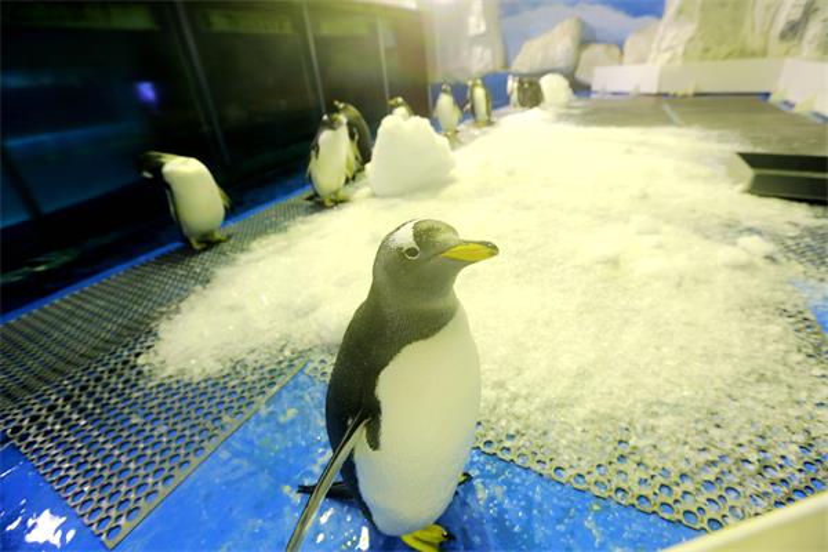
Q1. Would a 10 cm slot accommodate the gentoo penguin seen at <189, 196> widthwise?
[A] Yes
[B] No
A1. B

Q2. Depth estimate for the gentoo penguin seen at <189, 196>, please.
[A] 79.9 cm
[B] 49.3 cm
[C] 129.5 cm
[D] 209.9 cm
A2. D

